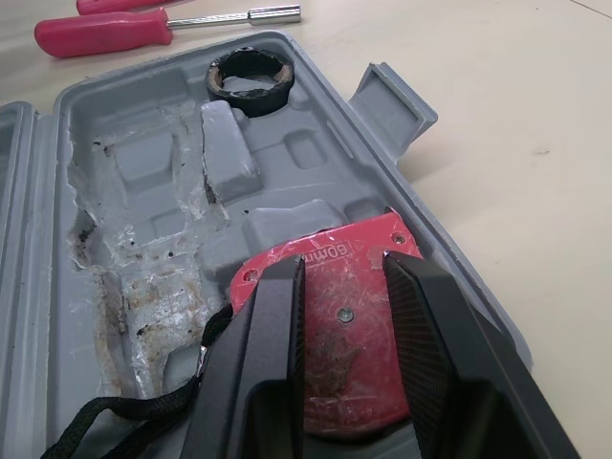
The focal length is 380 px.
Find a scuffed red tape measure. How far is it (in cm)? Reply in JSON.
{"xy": [356, 397], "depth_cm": 9.1}
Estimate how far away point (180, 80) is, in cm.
20.0
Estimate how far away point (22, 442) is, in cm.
9.6
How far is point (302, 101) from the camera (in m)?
0.18
